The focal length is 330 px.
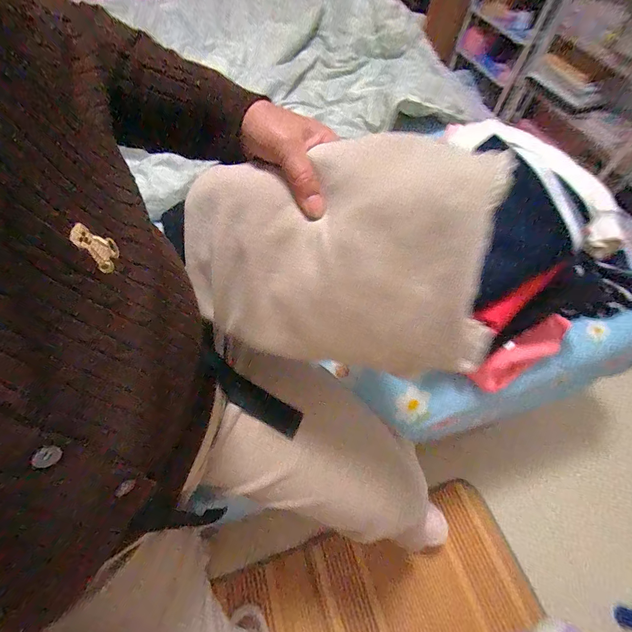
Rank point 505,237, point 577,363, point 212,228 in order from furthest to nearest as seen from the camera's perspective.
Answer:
point 577,363 > point 505,237 > point 212,228

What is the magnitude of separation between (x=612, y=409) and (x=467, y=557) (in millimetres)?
759

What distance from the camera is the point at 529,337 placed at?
533 millimetres

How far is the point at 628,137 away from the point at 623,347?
1245 mm

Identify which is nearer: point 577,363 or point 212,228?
point 212,228

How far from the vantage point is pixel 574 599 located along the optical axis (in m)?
0.87

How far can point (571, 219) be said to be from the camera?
0.45 m

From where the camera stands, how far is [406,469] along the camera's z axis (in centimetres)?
43.6

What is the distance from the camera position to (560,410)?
47.80 inches

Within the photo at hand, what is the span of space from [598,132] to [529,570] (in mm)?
1747

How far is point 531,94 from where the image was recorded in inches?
63.91

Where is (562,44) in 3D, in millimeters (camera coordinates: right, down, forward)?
(975, -1072, 1298)

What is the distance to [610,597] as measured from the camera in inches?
33.36

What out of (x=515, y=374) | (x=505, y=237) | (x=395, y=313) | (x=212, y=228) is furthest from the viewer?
(x=515, y=374)

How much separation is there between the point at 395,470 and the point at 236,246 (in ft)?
1.13

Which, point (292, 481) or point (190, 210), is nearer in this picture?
point (190, 210)

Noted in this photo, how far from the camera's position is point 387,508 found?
1.328 ft

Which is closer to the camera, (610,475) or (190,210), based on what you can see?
(190,210)

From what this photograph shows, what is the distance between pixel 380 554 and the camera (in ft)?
2.87

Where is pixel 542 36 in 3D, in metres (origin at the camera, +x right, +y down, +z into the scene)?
(0.890, -1.099, 1.292)

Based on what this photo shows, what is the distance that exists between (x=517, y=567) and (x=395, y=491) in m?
0.77

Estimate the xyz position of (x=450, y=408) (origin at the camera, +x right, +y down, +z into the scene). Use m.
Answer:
(0.225, 0.154, 0.546)

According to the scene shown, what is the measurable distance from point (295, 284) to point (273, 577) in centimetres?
90.8
